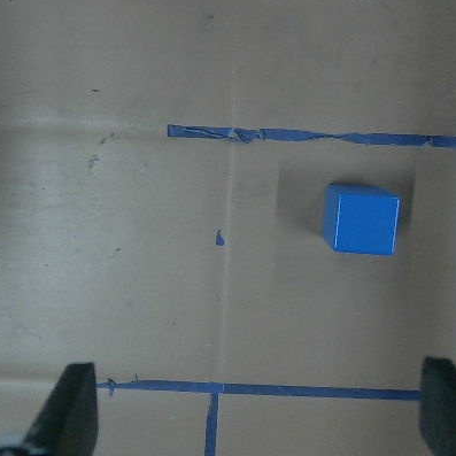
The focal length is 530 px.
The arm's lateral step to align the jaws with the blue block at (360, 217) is 4 inches to the right.
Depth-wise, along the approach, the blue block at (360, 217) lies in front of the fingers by 11 inches.
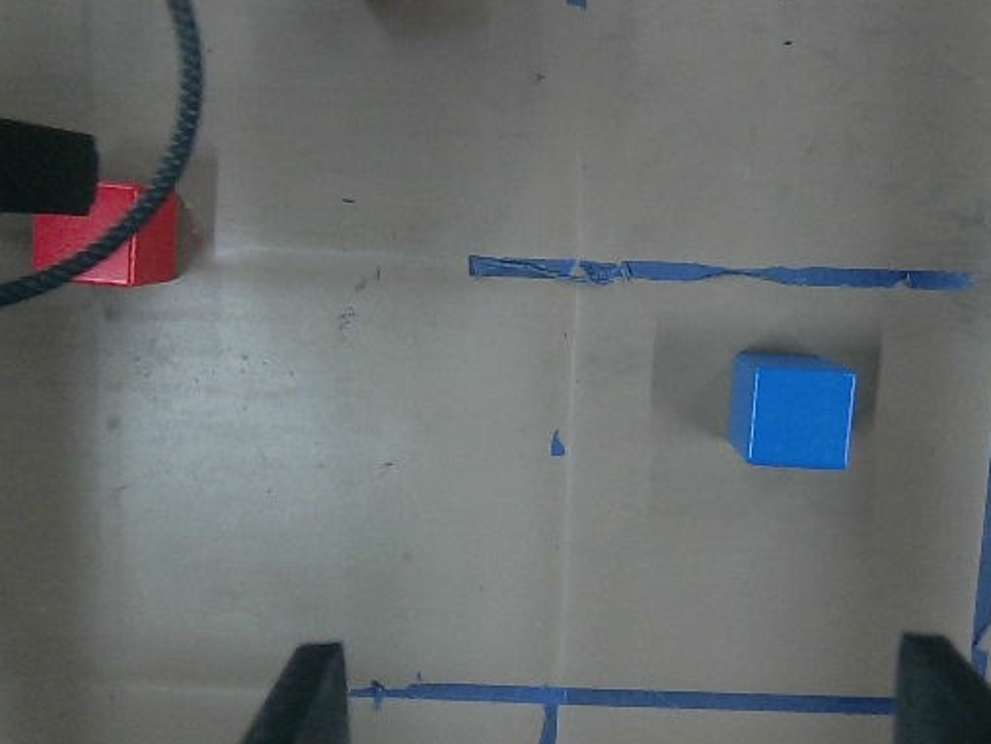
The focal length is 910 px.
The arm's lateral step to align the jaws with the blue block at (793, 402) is 4 inches to the right.
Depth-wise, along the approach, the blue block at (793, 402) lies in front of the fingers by 11 inches.
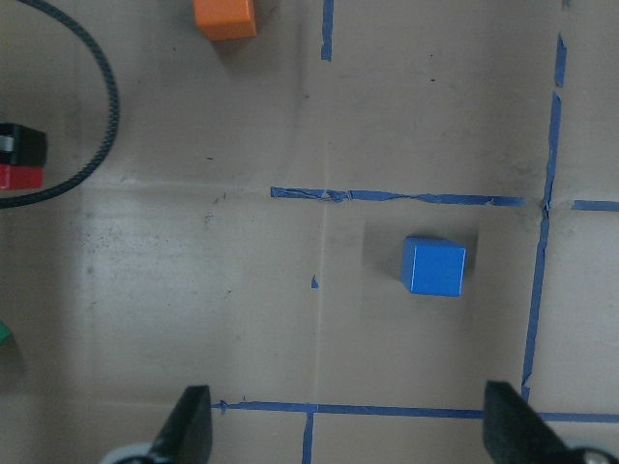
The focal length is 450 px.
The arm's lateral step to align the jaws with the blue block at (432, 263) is 4 inches to the right.
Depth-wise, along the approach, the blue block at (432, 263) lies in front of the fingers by 11 inches.
